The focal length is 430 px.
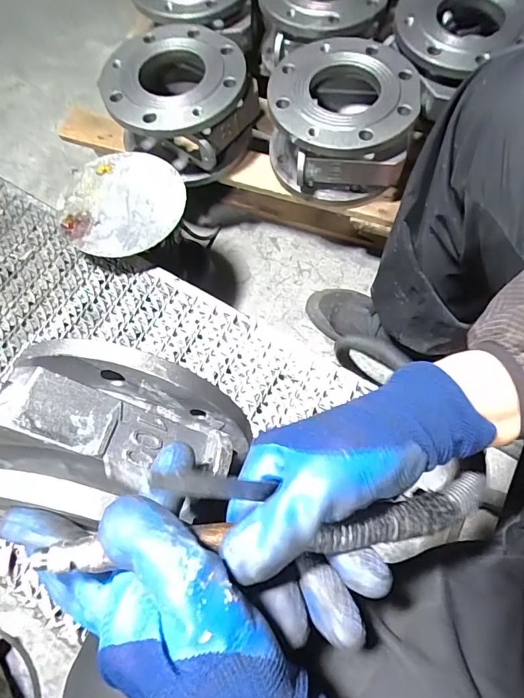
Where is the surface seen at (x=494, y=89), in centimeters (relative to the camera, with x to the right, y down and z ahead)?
(17.6, -19.7, 32.3)

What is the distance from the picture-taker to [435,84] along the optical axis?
2.107 feet

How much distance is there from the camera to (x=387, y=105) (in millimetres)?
593

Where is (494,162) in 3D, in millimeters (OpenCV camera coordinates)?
(180, -145, 331)

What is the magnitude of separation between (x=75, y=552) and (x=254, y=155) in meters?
0.662

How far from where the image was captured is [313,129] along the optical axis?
58.3 centimetres

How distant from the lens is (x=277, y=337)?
1.732ft

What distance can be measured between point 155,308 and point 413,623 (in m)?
0.430

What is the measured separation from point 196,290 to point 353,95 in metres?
0.432

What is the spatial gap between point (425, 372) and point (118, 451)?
193mm

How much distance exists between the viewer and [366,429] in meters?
0.218

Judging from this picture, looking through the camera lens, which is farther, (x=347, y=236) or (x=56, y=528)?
(x=347, y=236)

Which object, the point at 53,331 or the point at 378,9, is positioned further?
the point at 378,9

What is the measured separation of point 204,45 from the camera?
0.616m

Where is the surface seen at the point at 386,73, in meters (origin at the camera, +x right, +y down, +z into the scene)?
(0.176, -0.389, 0.602)

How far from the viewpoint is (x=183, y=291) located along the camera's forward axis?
0.550 m

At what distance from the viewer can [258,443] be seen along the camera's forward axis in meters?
0.237

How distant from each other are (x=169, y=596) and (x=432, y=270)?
424 mm

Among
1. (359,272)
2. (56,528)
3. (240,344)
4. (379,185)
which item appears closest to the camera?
(56,528)

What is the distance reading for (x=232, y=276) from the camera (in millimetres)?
786

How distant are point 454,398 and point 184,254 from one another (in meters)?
0.558

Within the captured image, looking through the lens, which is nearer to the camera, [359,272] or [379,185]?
[379,185]

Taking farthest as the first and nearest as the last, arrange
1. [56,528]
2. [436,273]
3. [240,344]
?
[240,344] > [436,273] > [56,528]
